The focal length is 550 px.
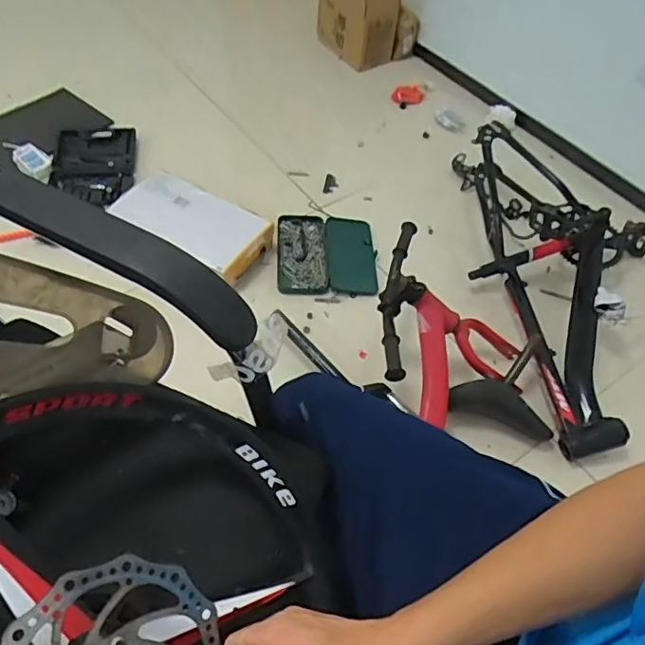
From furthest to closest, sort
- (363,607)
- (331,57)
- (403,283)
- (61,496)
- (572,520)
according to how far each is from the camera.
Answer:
1. (331,57)
2. (403,283)
3. (61,496)
4. (363,607)
5. (572,520)

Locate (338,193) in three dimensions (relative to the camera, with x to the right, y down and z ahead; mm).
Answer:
(44, -362, 1530)

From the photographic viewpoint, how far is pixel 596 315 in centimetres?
124.9

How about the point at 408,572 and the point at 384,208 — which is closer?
the point at 408,572

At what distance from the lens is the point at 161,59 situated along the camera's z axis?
1876 mm

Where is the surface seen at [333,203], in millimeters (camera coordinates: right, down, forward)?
(30, -327, 1505)

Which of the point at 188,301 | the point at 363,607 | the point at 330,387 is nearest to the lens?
the point at 188,301

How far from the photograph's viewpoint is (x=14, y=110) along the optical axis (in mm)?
1559

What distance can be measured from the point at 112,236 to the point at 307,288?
85.2cm

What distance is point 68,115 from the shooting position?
61.81 inches

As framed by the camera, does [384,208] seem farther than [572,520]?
Yes

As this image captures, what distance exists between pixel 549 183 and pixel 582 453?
64.9cm

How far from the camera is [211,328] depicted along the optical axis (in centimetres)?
45.6

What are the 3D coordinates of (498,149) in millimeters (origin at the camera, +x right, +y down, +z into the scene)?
(454, -447, 1414)

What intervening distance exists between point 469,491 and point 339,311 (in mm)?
752

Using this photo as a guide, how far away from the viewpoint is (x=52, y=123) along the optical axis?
1.545 meters

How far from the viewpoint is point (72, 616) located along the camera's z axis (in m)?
0.402

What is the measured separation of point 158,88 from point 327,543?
1805 mm

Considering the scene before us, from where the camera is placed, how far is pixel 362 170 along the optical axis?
1560 mm

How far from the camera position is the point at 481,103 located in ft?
5.804

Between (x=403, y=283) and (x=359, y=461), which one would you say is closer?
(x=359, y=461)

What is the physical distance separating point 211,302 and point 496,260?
99.5 cm

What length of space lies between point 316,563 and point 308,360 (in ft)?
2.131
